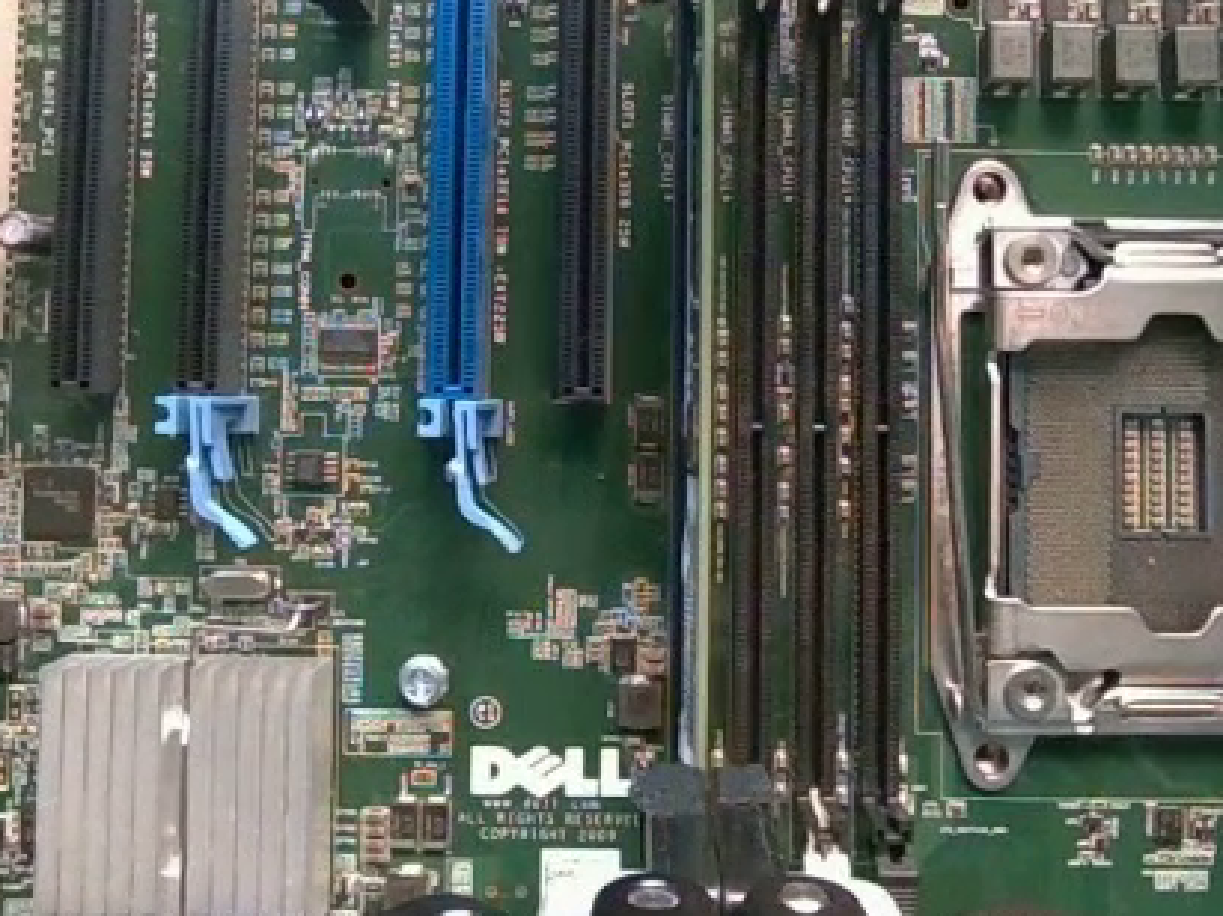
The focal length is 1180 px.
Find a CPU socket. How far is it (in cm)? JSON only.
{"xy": [1164, 471], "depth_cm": 19.2}
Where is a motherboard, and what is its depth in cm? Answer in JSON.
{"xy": [543, 227], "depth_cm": 19.6}
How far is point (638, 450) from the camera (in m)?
0.19
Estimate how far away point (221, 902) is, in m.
0.18
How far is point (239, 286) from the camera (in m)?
0.19
